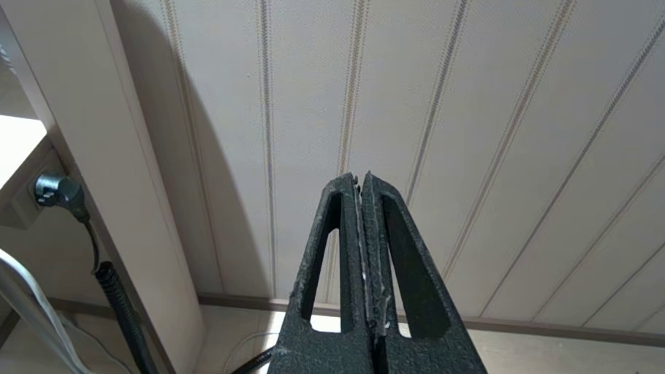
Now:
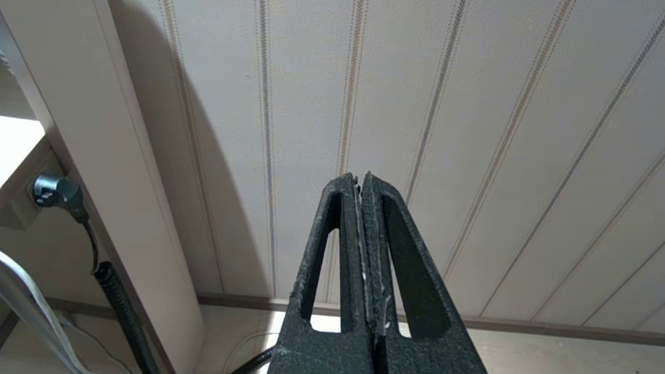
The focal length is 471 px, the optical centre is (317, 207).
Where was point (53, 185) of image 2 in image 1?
[55, 184]
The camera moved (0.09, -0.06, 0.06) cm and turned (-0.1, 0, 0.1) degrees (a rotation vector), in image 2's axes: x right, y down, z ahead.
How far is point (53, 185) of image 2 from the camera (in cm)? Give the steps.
Match in image 1: (55, 184)
Lens distortion: small
Without the rotation = (55, 184) rotated by (0.1, 0, -0.1) degrees = (55, 184)
Parallax in x = 55 - 53 = 2 px, too small to triangulate
Depth by eye ≈ 45.8 cm
